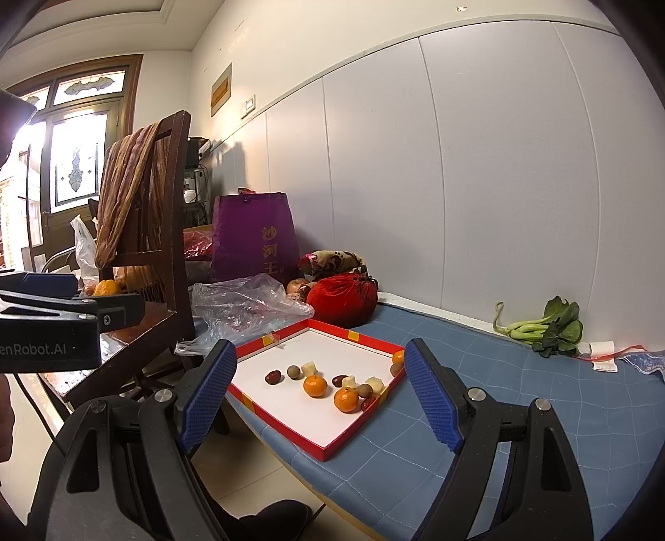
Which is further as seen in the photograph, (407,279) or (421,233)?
(407,279)

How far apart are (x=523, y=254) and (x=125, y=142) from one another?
106.5 cm

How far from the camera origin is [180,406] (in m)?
0.07

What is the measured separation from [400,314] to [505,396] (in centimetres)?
34.5

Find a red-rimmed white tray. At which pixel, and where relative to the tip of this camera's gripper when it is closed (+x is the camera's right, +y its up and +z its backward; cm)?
[353, 333], offset (7.0, -8.9, -38.0)

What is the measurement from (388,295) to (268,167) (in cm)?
78.2

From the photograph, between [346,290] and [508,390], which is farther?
[346,290]

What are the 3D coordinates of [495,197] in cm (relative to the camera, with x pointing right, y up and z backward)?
(38.5, 16.3, -44.6)

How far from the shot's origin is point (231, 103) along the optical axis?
126.9 cm

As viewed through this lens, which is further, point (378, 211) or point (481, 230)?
point (378, 211)

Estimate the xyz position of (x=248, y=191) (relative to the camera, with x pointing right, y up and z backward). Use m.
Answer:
(-0.359, 0.409, -1.218)

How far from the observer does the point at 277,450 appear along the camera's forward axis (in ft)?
0.91

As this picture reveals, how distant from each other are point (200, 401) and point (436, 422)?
87 millimetres

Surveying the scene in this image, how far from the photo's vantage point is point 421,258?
632mm

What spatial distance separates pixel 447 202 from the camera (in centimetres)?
54.0

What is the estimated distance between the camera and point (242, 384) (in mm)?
382

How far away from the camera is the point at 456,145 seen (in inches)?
18.95

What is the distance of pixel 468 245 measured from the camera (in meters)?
0.53
